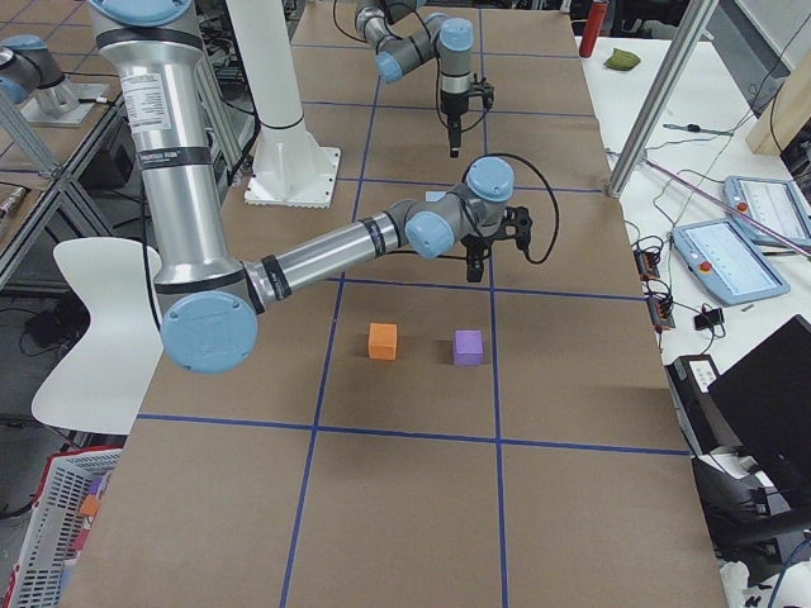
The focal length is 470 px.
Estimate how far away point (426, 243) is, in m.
0.746
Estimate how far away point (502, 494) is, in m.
0.942
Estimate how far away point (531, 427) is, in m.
1.021
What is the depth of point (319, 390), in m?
1.069
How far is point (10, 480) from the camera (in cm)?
164.5
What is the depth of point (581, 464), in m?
0.977
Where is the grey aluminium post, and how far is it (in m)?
(665, 89), 1.138 m
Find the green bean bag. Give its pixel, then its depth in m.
(620, 58), 2.039 m
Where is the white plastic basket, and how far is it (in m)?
(48, 551), 1.497 m
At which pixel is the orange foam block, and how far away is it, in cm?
(383, 337), 107.6 cm
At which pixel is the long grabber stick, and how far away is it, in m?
(659, 169), 1.651 m
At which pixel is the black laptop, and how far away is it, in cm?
(763, 399), 87.7 cm
